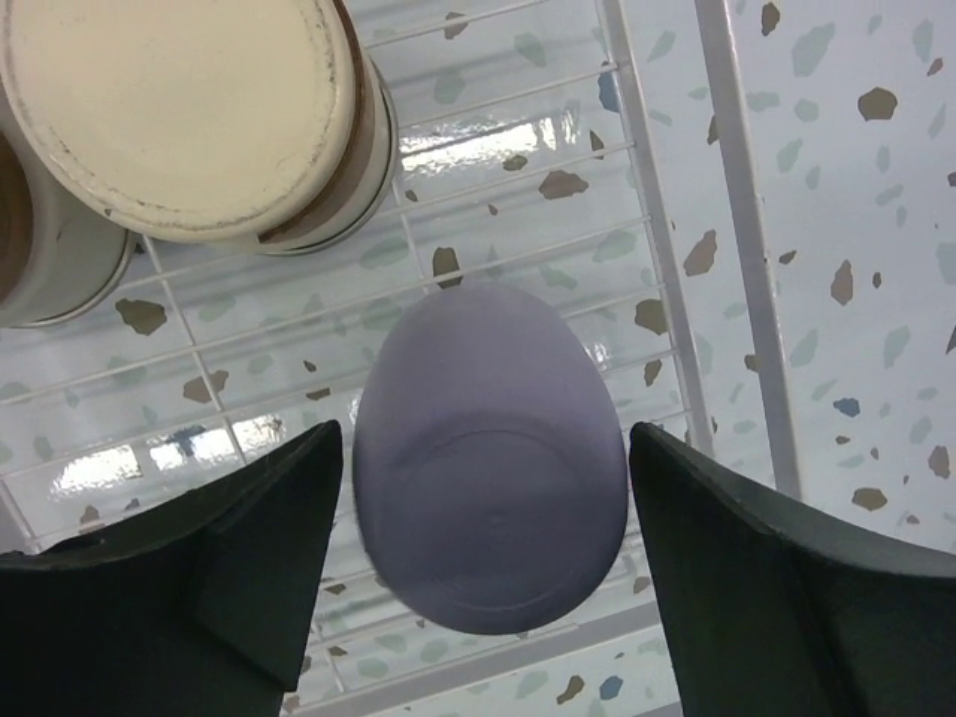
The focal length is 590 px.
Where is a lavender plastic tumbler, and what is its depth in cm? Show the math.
Location: (493, 466)
Edges: (354, 473), (623, 445)
Apparent size = √((623 - 354)² + (473 - 445)²) = 270 px
Actual size ≈ 5.6 cm
Distance from the camera = focal length × actual size / apparent size = 590 × 5.6 / 270 = 12.2 cm
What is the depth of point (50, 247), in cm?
15.1
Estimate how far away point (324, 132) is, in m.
0.116
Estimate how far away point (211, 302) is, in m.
0.244
